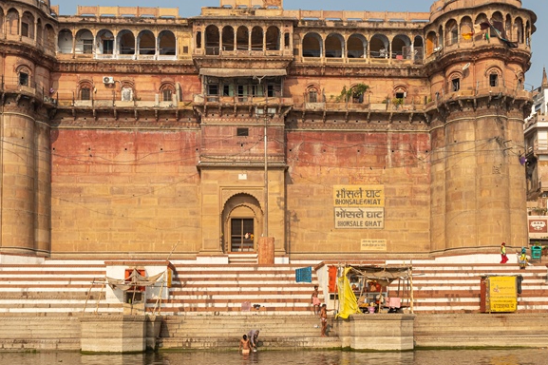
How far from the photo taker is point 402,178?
51.6 m

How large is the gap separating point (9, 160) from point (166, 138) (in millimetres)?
9783

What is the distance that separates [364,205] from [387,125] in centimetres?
548

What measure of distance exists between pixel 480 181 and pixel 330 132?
9.74 metres

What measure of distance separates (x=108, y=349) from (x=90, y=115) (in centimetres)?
2577

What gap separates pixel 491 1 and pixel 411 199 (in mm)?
13030

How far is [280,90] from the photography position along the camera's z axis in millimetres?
50910

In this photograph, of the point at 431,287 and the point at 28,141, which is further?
the point at 28,141

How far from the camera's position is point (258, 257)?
146ft

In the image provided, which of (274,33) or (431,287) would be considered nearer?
(431,287)

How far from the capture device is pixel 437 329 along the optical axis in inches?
1241

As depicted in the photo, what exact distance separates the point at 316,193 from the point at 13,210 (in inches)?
724

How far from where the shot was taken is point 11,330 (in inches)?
1186

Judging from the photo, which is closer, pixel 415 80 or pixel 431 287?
pixel 431 287

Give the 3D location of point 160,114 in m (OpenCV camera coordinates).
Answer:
(-7.21, -4.30, 50.77)

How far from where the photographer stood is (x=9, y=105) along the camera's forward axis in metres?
47.2

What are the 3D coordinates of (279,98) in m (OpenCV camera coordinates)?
(0.35, -5.20, 49.88)

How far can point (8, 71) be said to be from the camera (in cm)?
4764

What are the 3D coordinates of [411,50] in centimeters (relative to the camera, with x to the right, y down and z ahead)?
(909, -869, 5364)

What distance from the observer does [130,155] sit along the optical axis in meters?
50.3

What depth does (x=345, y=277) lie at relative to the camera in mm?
30405
